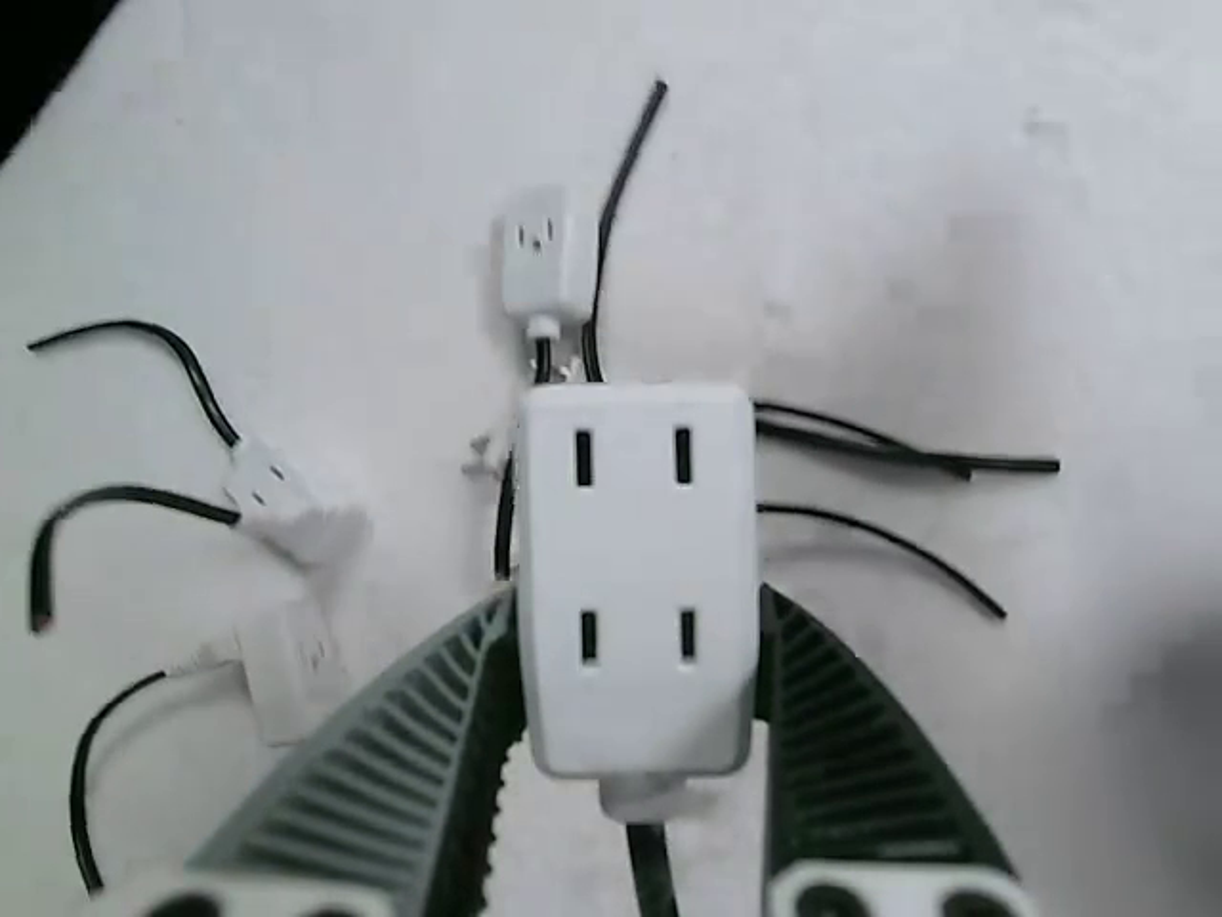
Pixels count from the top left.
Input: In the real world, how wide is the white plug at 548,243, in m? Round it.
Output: 0.03m
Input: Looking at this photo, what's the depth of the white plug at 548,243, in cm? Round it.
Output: 28cm
